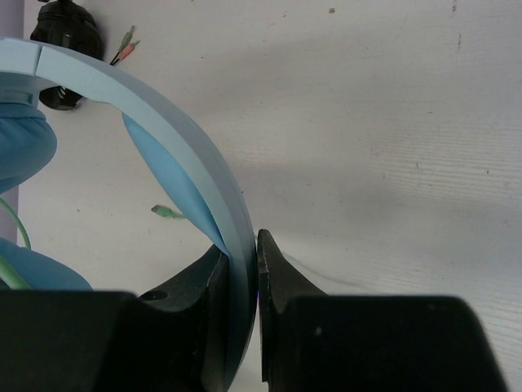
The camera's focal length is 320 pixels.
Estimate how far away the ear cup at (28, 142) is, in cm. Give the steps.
Physical span ≈ 2.9 cm
Edge pixels: (28, 105), (28, 178)
Apparent span = 178 - 105 = 73 px
Distance = focal length * physical span / apparent span = 320 * 2.9 / 73 = 12.7 cm
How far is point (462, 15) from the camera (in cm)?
26.7
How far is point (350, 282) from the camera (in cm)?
32.2
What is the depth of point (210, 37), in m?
0.413
